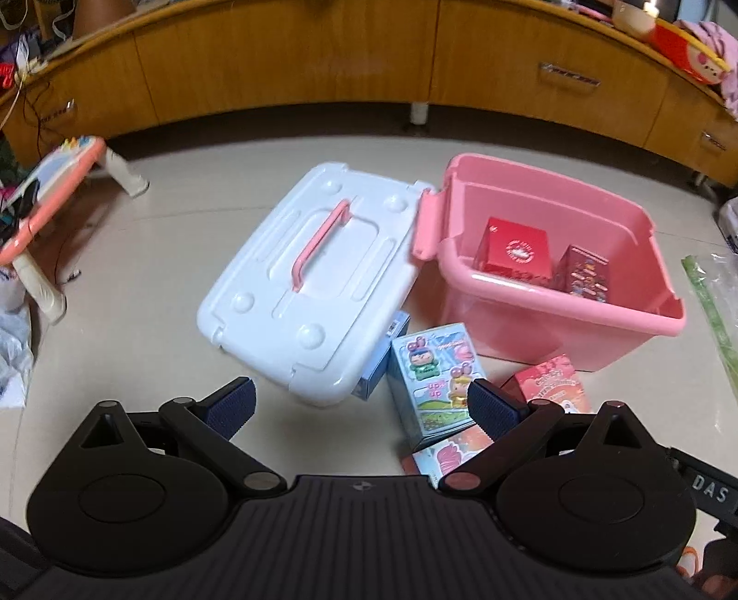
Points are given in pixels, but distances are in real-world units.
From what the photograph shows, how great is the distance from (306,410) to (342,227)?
208mm

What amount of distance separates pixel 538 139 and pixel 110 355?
96.8 centimetres

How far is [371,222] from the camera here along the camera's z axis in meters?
0.378

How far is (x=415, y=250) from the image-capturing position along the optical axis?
0.311m

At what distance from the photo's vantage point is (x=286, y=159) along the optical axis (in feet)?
2.013

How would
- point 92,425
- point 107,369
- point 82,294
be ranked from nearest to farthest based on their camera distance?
point 92,425
point 107,369
point 82,294

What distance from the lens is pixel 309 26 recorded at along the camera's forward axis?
0.410 metres

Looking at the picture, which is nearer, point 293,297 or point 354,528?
point 354,528

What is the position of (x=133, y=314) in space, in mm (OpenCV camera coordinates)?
(-332, 20, 421)

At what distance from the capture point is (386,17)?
0.398 meters

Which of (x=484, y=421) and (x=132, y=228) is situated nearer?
(x=484, y=421)

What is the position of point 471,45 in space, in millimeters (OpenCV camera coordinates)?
(181, -423, 429)

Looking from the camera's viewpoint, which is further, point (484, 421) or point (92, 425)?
point (484, 421)

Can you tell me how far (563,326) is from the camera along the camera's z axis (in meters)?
0.290

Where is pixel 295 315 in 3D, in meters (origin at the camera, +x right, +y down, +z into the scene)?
(-0.064, 0.014, 0.329)

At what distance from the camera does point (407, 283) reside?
33.0 cm

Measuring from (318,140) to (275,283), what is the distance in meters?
0.434

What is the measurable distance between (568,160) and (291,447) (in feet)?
2.661

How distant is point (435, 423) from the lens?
267mm

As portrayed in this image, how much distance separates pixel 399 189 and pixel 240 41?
1.261ft

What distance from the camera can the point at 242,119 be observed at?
72.0cm

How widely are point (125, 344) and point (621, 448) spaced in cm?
51.7

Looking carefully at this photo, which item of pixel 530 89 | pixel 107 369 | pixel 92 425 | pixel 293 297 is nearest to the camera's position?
pixel 92 425
